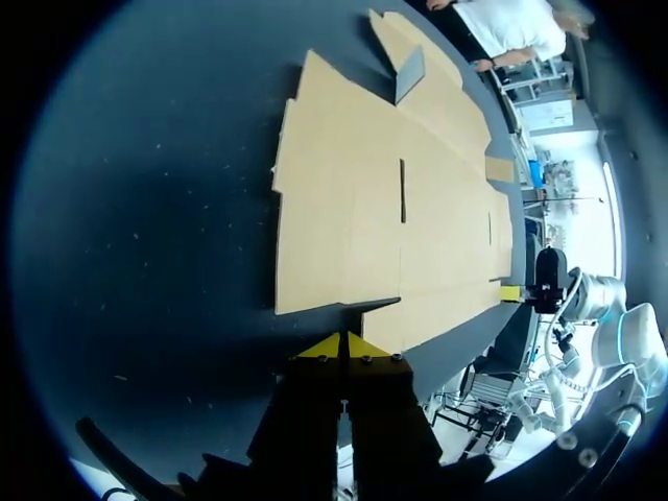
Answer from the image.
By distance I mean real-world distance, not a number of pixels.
**Let me check the distance from point 223,306 to point 460,253.**
about 19.7 centimeters

**Let me check the distance from the box at 385,198 to point 282,346.**
about 9.7 centimeters

**Let me check the distance from point 438,134 to point 374,373.**
about 20.6 centimeters

**Let me check the distance from point 491,257 to point 479,105.**
about 32.6 centimeters

